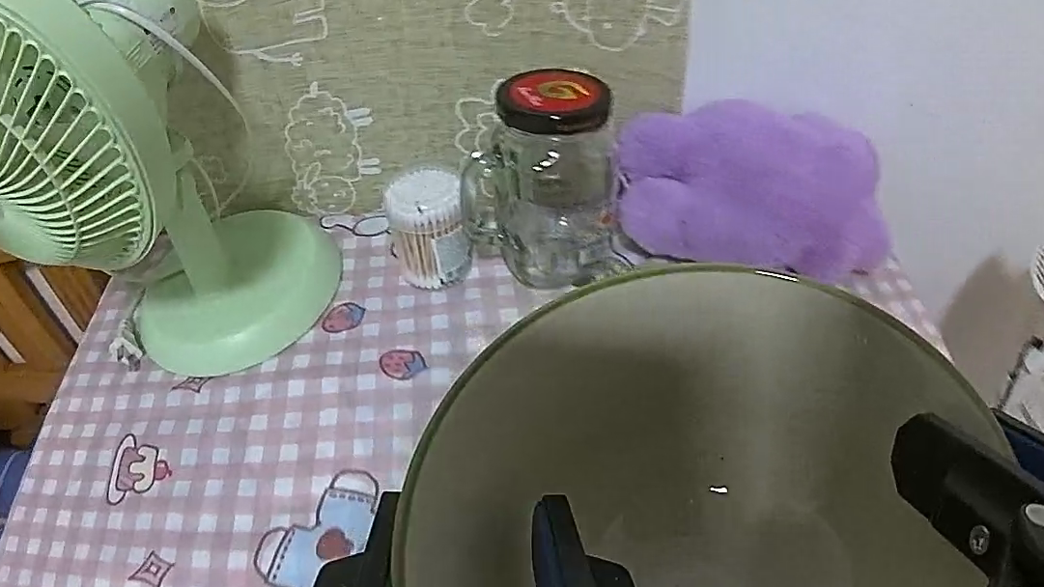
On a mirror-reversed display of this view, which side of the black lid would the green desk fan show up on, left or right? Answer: Right.
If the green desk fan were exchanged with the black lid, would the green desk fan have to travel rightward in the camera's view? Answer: Yes.
